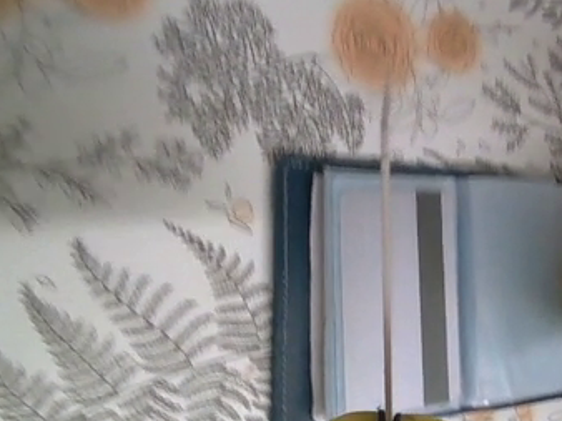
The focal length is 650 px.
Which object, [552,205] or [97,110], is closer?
[97,110]

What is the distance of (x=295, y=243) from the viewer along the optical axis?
0.240 meters

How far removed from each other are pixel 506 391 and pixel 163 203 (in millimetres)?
162

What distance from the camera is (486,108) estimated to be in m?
0.288

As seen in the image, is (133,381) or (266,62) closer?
(133,381)

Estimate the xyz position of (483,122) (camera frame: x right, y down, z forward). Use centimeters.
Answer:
(9.2, -4.0, 28.6)

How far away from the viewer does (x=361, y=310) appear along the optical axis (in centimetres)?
24.2

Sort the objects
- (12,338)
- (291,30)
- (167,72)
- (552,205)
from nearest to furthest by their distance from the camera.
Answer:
(12,338), (167,72), (291,30), (552,205)

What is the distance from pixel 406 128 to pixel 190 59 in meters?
0.093

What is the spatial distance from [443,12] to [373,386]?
164 mm

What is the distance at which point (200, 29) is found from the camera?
0.775 ft

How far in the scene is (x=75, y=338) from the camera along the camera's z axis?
0.698 feet

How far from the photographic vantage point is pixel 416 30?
0.902 ft

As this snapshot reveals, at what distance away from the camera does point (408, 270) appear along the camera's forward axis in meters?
0.252

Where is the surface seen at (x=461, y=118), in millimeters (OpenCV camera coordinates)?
(81, -41, 281)

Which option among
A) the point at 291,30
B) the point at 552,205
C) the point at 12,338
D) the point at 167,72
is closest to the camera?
the point at 12,338

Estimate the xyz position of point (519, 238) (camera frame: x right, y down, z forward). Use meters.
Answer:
(0.105, 0.012, 0.275)

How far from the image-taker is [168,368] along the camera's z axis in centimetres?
22.3

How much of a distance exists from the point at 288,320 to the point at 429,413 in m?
0.072

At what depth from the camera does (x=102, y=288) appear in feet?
0.712

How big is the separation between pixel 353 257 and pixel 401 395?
57 mm

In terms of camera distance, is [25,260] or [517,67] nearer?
[25,260]

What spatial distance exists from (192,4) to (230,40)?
0.71 inches
